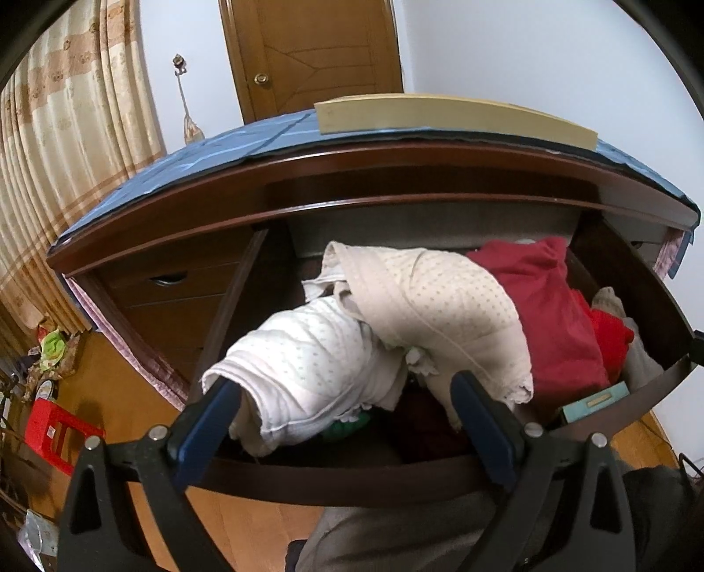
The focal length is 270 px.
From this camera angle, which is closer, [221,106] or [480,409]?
[480,409]

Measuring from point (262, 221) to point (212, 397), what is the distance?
0.648ft

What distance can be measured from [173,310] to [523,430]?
458mm

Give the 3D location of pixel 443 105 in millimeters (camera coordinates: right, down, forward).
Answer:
(89, -176, 183)

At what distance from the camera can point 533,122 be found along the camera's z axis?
0.560ft

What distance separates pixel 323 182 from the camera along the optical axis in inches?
7.92

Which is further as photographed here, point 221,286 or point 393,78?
point 393,78

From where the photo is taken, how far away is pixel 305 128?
0.264m

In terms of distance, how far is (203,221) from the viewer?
0.226 metres

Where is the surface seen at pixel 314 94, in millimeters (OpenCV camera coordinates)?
(-156, -1091, 1112)

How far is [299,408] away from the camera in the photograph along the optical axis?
0.108 metres

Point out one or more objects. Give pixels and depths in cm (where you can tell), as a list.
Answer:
- cream board (449, 119): 19.3 cm
- red stool (53, 431)
- white dotted underwear roll (317, 370): 11.3 cm
- dark wooden drawer (335, 480)
- small teal box (594, 401)

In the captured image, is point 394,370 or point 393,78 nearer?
point 394,370

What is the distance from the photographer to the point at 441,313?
0.111 meters

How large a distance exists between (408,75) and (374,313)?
1.724 metres

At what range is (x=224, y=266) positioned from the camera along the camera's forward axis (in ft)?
1.020

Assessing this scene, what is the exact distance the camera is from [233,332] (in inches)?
6.40

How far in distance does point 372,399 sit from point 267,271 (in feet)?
0.490
